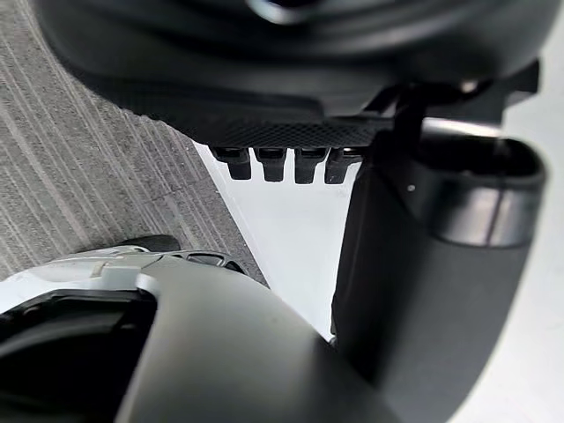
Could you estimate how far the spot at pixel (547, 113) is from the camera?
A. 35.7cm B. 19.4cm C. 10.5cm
C. 10.5cm

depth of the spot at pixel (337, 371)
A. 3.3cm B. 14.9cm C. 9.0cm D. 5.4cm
D. 5.4cm

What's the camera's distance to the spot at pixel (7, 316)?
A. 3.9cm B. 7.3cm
B. 7.3cm

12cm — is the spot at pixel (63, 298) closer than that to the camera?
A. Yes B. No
A. Yes

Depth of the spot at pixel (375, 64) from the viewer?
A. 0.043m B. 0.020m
A. 0.043m

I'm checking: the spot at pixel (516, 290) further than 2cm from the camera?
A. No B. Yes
B. Yes

